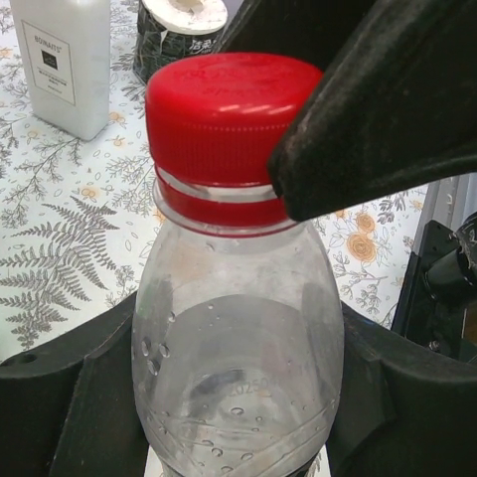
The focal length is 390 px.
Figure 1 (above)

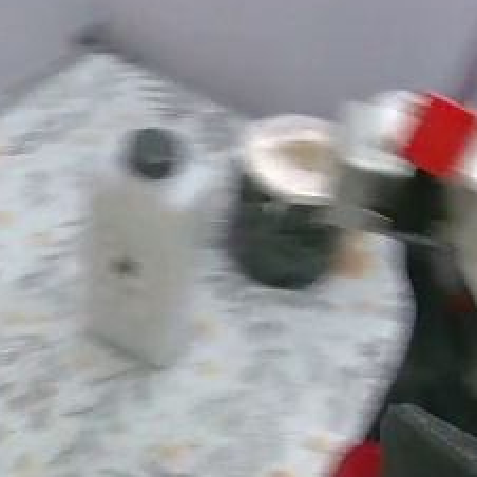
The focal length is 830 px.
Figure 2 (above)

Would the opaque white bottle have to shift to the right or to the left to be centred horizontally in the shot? right
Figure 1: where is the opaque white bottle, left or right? left
